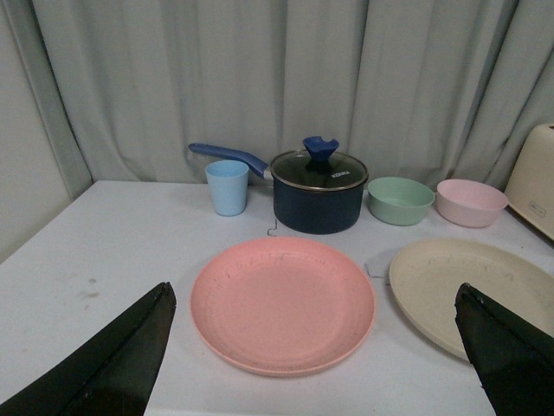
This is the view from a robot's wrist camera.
Measure the gap from the fingertips to the pink plate at pixel (x=284, y=303). Approximately 353 millimeters.
